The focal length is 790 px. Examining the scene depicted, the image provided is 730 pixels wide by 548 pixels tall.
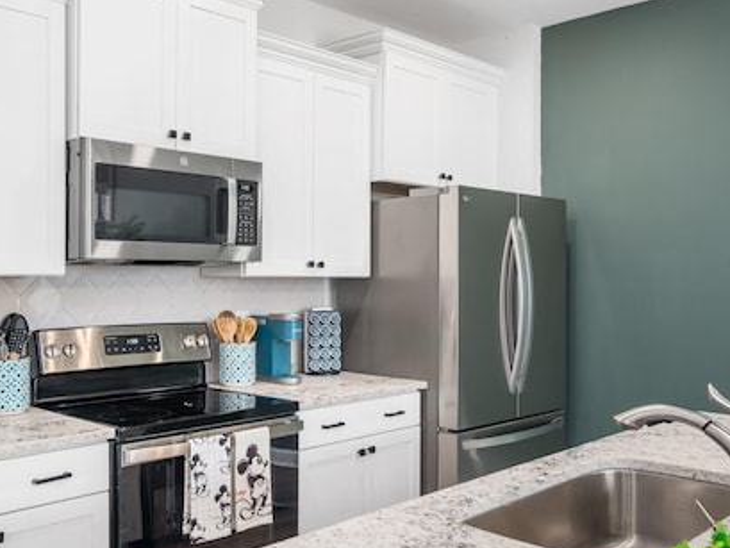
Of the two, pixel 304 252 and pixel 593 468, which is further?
pixel 304 252

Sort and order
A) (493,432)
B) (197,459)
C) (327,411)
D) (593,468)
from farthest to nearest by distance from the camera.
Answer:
(493,432)
(327,411)
(197,459)
(593,468)

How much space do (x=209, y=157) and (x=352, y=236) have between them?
89 centimetres

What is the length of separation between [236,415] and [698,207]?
2429 millimetres

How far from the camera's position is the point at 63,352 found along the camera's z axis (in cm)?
276

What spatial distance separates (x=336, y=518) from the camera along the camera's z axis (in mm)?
2998

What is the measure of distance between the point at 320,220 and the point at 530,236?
1016 mm

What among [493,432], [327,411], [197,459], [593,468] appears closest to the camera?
[593,468]

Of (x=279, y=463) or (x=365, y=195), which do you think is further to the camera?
(x=365, y=195)

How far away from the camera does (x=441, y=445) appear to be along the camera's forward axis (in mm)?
3348

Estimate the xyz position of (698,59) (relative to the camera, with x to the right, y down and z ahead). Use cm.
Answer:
(155, -100, 375)

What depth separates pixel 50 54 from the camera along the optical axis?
8.10ft

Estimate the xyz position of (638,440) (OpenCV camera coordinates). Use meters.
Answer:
(0.78, 0.47, 2.27)

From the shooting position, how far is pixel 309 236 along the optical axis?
3382 millimetres

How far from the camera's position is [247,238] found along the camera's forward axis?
300 cm

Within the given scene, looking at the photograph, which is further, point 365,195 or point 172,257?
point 365,195

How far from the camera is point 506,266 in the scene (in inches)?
140

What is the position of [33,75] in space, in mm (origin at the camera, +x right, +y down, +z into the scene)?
(-1038, -619, 2424)

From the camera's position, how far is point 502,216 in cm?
356

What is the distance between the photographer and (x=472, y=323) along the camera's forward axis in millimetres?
3371

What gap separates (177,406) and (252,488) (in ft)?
1.31

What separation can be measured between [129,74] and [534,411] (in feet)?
7.67

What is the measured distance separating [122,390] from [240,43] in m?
1.39
